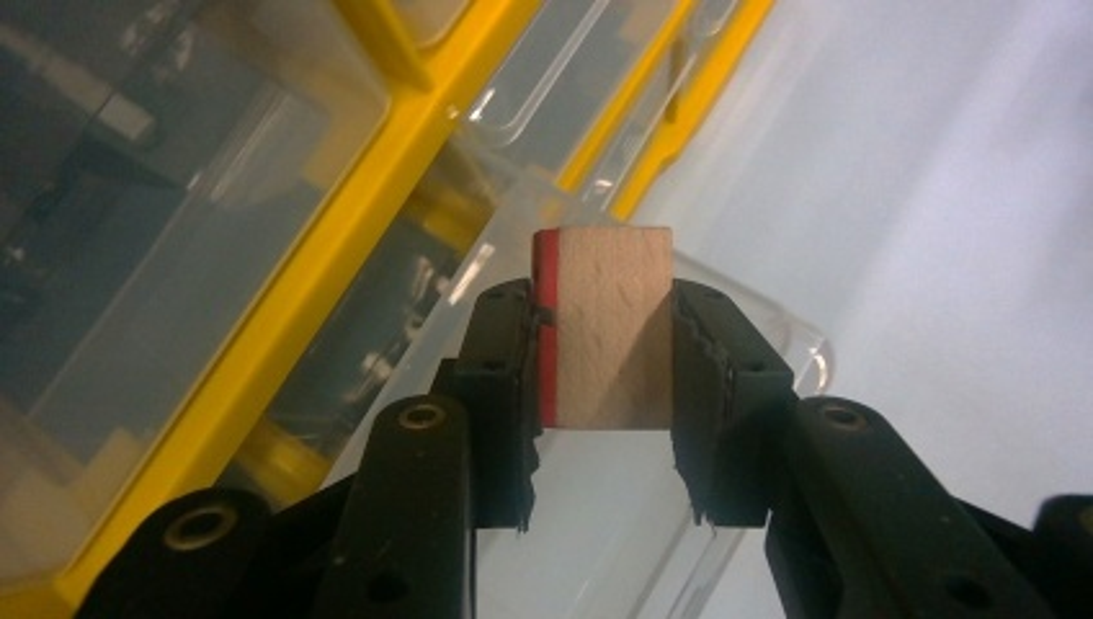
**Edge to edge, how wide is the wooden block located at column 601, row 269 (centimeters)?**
1.9

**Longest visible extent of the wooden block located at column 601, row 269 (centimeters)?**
3.0

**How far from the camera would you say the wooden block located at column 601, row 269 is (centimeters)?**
8.5

